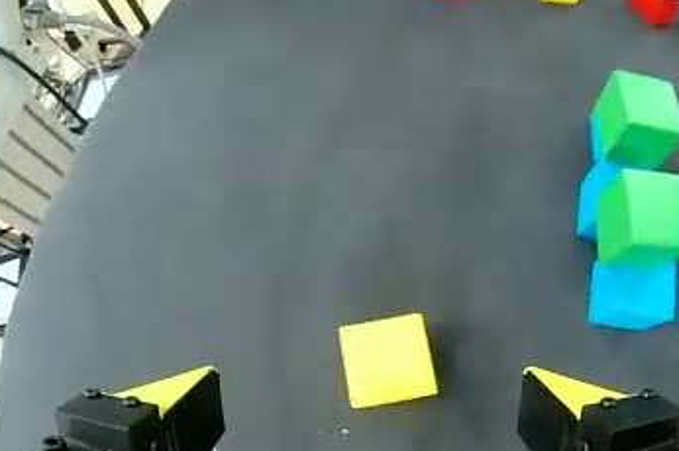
In the picture, would the green cube at (644, 204) be moved right or left to get to the yellow cube at (387, 361)?
Answer: left
Is the 2.9 in opening of the gripper wide enough for the yellow cube at (387, 361)? (Y/N)
Answer: Y
In this photo, which way must the yellow cube at (387, 361) travel vertically to reach the green cube at (644, 204): up or down?
Answer: up
